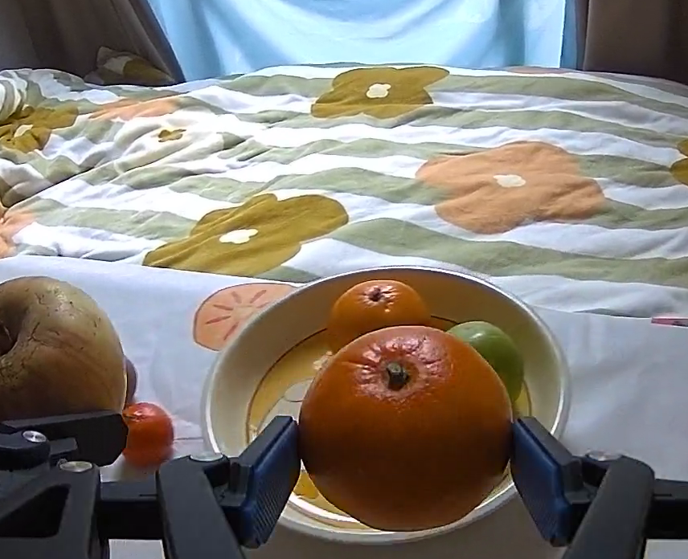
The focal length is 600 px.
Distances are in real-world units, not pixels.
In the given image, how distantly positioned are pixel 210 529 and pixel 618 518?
5.7 cm

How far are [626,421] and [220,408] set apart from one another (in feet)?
0.746

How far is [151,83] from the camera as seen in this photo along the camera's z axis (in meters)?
1.720

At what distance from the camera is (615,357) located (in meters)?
0.343

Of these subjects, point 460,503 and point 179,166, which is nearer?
point 460,503

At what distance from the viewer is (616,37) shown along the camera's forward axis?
48.87 inches

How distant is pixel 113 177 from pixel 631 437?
1080mm

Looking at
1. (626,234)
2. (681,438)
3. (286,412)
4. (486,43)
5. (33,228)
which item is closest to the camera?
(681,438)

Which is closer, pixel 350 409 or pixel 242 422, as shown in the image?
pixel 350 409

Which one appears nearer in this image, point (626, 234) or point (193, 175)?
point (626, 234)

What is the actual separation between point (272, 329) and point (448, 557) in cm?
17.9

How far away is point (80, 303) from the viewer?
0.189 metres

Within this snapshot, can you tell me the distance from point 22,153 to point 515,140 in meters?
1.055

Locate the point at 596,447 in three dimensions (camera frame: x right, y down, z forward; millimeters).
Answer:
(135, 91, 293)

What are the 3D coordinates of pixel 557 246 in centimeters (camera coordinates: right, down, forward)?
(27.6, -4.3, 74.3)

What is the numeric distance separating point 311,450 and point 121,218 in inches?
37.46

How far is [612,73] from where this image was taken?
1307 mm

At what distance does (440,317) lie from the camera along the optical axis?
382 millimetres

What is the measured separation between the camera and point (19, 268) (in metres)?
0.537

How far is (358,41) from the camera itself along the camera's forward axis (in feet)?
5.235

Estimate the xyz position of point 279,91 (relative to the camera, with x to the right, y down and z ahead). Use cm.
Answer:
(-15.2, -42.6, 131.5)

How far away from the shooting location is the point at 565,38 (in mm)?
1396

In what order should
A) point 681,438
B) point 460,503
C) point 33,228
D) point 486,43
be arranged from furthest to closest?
point 486,43 → point 33,228 → point 681,438 → point 460,503
